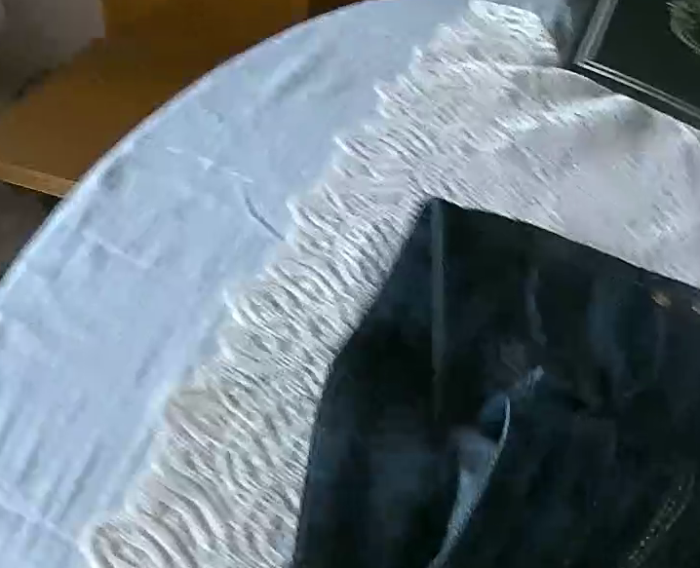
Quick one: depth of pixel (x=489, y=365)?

About 253 mm.

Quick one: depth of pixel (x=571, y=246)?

About 302 mm.

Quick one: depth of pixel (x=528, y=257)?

About 292 mm.

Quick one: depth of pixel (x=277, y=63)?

About 386 mm.

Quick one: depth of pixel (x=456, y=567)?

About 188 mm.

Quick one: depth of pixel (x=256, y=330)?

About 258 mm.

